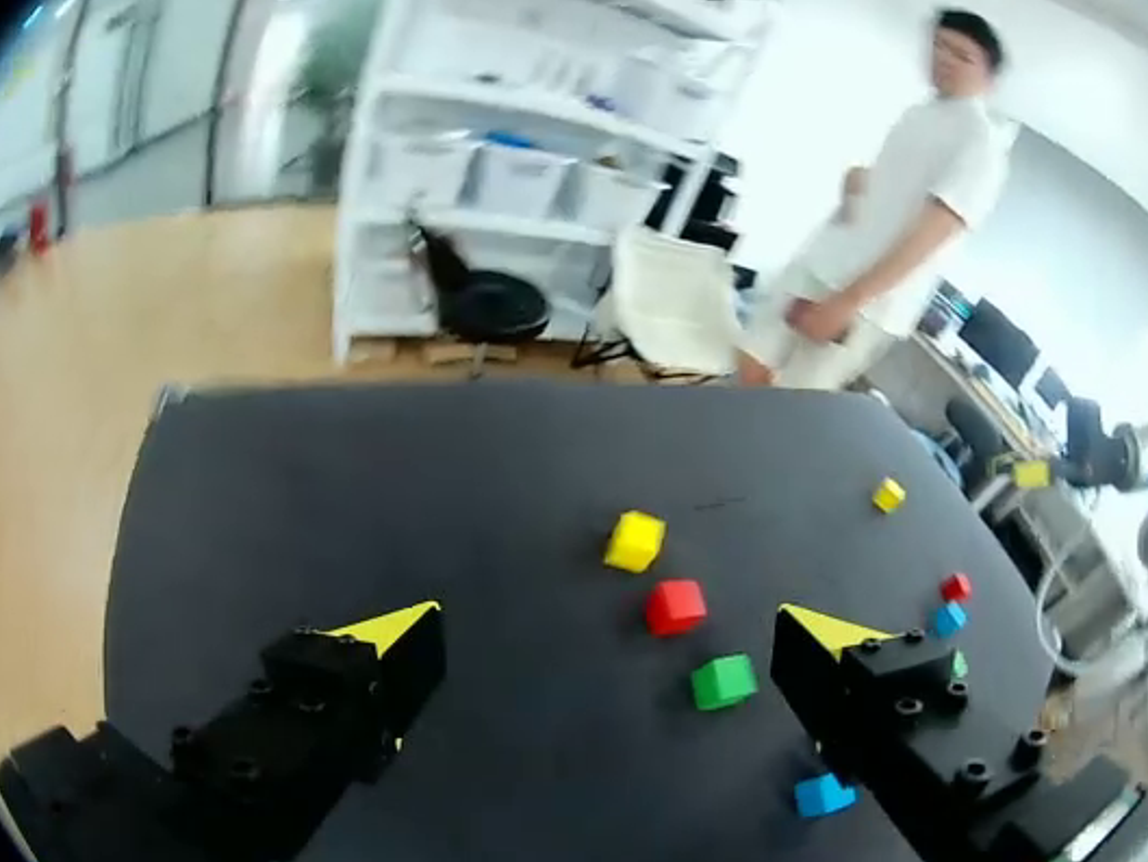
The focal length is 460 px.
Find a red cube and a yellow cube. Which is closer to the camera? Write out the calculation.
Red cube: at (675, 609), depth ≈ 30.5 cm
Yellow cube: at (636, 541), depth ≈ 33.9 cm
Comparison: 30.5 < 33.9
Closer to the camera: red cube
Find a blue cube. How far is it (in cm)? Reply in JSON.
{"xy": [819, 797], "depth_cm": 22.1}
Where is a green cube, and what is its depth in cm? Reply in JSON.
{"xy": [723, 682], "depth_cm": 27.2}
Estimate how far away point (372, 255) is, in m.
1.37
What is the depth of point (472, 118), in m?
1.34
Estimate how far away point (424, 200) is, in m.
1.16
